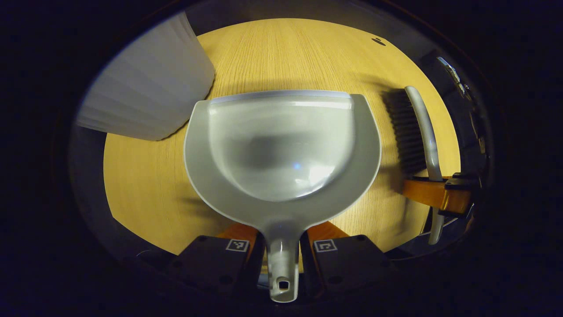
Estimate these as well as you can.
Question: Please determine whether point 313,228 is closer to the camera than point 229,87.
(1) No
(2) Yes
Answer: 2

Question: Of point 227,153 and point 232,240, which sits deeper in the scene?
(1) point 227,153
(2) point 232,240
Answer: 1

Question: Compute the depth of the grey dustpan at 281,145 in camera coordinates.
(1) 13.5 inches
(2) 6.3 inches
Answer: 2

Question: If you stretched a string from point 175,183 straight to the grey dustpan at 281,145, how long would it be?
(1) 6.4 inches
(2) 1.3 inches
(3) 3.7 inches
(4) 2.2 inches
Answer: 1

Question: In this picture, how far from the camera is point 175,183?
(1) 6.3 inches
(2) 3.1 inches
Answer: 1

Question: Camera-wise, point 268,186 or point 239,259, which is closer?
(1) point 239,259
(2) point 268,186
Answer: 1

